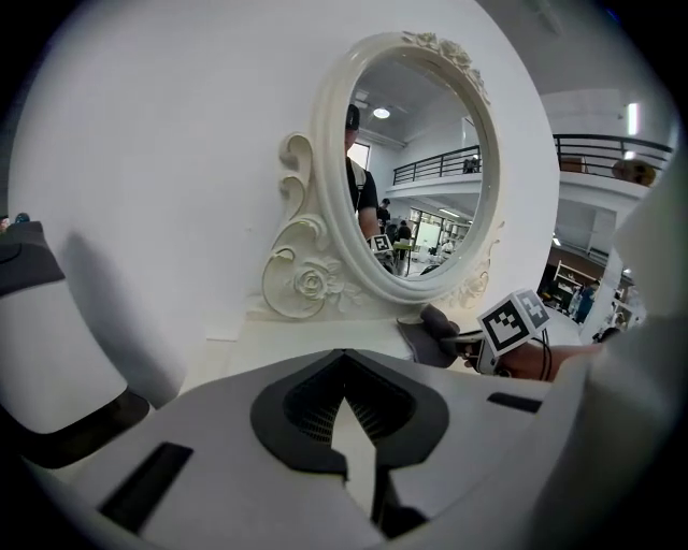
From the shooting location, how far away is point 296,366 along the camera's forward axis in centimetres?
8.2

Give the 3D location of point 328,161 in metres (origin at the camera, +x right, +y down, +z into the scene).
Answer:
(-0.022, -0.163, 0.208)

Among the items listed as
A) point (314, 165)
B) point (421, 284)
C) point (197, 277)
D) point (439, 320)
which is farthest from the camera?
point (421, 284)

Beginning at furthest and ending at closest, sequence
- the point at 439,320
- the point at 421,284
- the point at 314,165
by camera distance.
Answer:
the point at 421,284 > the point at 439,320 > the point at 314,165

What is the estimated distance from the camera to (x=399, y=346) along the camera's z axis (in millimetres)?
313

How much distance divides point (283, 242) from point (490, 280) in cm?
64.4

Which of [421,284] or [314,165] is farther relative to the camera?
[421,284]

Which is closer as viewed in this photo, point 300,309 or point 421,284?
point 300,309

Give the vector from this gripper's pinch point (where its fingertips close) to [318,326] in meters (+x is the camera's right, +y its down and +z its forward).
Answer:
(-0.058, 0.054, 0.210)

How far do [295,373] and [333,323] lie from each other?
260 millimetres

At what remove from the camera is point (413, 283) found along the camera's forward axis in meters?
0.363

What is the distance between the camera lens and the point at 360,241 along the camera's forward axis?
0.268 metres

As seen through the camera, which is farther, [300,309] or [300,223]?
[300,309]

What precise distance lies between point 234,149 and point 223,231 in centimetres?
14.1

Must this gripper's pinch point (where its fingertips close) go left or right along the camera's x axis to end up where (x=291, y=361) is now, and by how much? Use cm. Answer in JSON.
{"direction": "left", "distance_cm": 3.9}

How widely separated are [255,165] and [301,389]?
0.306m

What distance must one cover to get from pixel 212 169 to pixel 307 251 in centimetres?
22.1

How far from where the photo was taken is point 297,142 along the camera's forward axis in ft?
0.616

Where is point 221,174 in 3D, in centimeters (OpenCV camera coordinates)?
(-20.1, -16.5, 20.8)

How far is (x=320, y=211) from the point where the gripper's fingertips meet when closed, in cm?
20.4

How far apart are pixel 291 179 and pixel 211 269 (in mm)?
222

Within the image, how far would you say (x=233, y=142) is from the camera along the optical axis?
19.3 cm

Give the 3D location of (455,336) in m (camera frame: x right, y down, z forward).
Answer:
(0.220, 0.124, 0.271)

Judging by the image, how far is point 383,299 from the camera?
1.127 feet

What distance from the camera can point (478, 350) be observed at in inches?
7.72

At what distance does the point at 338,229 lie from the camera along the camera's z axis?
0.825ft

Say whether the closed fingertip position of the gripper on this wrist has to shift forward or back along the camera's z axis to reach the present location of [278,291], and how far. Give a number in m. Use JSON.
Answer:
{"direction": "forward", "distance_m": 0.161}
